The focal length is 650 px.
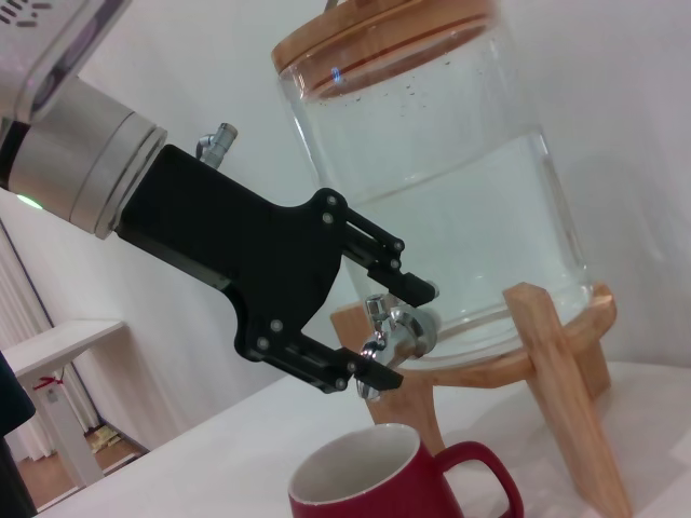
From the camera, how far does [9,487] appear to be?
3.643ft

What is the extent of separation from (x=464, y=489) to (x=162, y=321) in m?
1.314

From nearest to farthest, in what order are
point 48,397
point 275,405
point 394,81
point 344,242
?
point 344,242, point 394,81, point 275,405, point 48,397

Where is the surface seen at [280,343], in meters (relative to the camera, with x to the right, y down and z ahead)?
(-0.033, 0.037, 0.295)

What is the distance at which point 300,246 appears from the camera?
301mm

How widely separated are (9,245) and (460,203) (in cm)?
288.2

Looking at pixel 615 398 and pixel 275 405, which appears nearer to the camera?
pixel 615 398

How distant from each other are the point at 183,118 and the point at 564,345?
89.7 centimetres

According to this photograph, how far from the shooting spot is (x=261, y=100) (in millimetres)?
896

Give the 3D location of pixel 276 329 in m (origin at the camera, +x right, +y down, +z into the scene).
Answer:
(-0.034, 0.030, 0.295)

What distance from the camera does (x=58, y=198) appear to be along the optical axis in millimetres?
267

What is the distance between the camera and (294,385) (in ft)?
2.809

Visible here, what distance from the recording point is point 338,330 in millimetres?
499

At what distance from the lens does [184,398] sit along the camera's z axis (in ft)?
5.844

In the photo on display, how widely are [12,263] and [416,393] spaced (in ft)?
9.178

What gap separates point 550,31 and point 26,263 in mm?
2869

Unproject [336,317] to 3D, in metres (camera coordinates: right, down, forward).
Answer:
(-0.013, 0.042, 0.499)

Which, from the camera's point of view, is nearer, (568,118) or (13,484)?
(568,118)

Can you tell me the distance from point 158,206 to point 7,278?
2.907 meters

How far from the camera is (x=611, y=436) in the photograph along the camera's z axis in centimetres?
48.0

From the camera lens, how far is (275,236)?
0.296m

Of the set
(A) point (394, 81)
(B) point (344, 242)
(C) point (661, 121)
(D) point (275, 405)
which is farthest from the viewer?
(D) point (275, 405)
